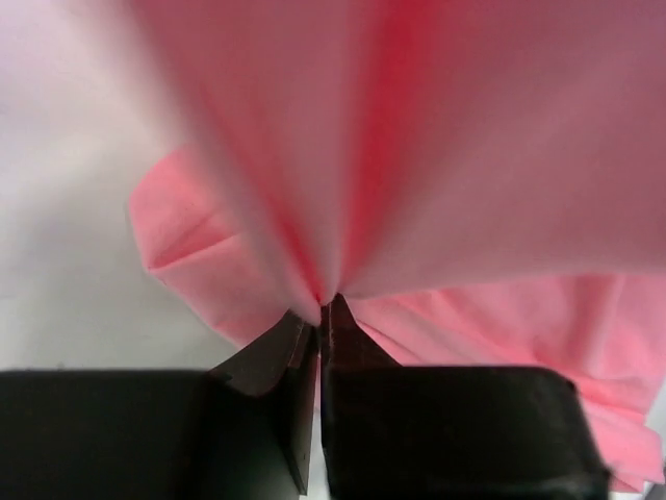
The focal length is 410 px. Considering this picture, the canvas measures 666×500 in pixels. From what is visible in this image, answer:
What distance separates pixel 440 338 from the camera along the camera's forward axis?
0.162 metres

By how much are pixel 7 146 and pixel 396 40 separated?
12.6 cm

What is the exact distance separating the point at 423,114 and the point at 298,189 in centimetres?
5.4

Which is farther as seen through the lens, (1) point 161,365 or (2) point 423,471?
(1) point 161,365

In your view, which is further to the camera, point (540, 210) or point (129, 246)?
point (540, 210)

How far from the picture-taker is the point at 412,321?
155mm

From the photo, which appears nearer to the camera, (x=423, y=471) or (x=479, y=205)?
(x=423, y=471)

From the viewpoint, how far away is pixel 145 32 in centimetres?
12.0

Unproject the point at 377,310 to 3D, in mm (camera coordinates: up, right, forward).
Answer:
(-20, 15, 151)

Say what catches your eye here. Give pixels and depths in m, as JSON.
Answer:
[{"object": "shirt", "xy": [437, 156], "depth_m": 0.150}]

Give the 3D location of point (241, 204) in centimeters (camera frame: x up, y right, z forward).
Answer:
(1.7, -3.1, 13.4)

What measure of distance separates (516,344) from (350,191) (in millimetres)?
102

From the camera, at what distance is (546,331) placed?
0.600ft

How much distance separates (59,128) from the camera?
11.8 centimetres

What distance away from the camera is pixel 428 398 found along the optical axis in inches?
1.28

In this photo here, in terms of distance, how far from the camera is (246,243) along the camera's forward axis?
0.446 ft

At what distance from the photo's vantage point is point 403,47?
0.466ft

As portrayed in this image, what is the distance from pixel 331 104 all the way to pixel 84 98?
0.247 ft
